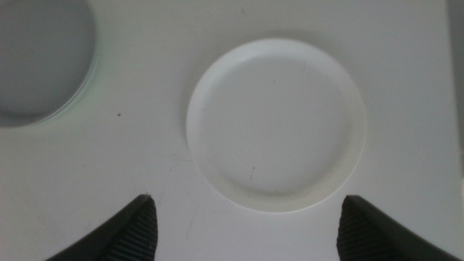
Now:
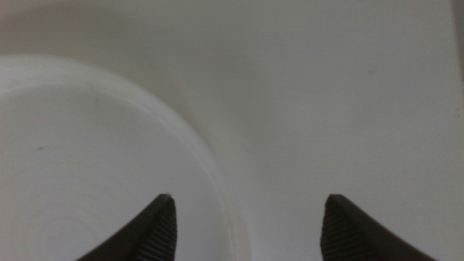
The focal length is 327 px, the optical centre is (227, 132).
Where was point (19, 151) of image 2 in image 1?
[260, 80]
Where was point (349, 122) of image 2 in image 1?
[408, 97]
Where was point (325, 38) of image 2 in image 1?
[403, 64]
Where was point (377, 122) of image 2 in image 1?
[420, 100]
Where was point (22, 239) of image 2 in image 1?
[247, 118]
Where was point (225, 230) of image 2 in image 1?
[347, 132]
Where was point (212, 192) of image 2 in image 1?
[344, 114]
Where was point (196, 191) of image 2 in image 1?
[337, 112]
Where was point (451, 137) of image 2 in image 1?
[450, 113]
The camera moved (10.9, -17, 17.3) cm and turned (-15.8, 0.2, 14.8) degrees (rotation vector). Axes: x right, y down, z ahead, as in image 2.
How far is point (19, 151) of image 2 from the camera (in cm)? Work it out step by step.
Match in image 1: (260, 80)
Lens distortion: small
Corrected for the turn = (260, 80) rotated by (15.8, -0.2, -14.8) degrees = (234, -26)
Parallax in x = 234 - 19 = 215 px
Pixels from centre = 234 - 227 = 7 px
Depth = (focal length * move right - pixels from centre * move ahead) / parallax = (327 * 10.9 - 7 * 17.3) / 215 = (3564.3 - 121.1) / 215 = 3443.2 / 215 = 16.0 cm
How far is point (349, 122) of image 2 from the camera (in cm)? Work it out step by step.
Match in image 1: (408, 97)
Lens distortion: small
Corrected for the turn = (408, 97) rotated by (15.8, -0.2, -14.8) degrees = (395, -49)
Parallax in y = -49 - 122 = -171 px
Pixels from centre = -49 - 132 = -181 px
Depth = (focal length * move down - pixels from centre * move ahead) / parallax = (327 * (-17) - (-181) * 17.3) / (-171) = (-5559 - (-3131.3)) / (-171) = -2427.7 / (-171) = 14.2 cm
